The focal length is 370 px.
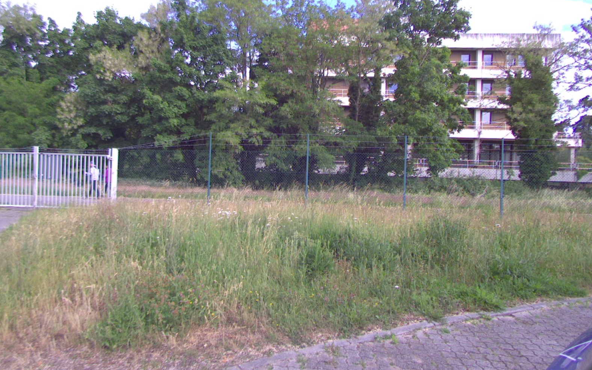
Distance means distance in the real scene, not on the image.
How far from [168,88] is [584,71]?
28.3 metres

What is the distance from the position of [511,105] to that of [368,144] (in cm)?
980

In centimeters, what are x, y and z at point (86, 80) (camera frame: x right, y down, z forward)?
(-1220, -586, 2073)

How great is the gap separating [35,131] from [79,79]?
13.2 ft

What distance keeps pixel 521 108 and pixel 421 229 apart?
22290 millimetres

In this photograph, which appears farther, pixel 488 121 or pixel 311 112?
pixel 488 121

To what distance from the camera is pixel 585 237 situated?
22.2 feet

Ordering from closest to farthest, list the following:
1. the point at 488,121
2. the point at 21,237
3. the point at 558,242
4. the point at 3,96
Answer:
the point at 21,237 < the point at 558,242 < the point at 3,96 < the point at 488,121

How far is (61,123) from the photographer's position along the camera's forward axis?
21.3m

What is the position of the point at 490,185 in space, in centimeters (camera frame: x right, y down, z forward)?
(1160, 3, 2318)

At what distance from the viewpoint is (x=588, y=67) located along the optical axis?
2676 cm

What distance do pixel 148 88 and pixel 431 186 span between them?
18.4 metres

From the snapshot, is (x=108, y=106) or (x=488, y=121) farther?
(x=488, y=121)

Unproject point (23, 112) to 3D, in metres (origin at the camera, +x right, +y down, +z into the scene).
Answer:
(-18.31, -4.64, 23.78)

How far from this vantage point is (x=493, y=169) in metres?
37.2

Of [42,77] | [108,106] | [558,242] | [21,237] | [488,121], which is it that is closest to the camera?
[21,237]

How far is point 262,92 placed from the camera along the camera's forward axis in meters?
19.6

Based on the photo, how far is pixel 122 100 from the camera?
69.2ft

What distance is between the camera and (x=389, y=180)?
79.5 feet

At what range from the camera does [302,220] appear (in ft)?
22.3

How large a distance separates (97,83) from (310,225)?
20615 millimetres

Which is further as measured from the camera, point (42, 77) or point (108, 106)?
point (42, 77)

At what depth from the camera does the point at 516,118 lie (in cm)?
2749
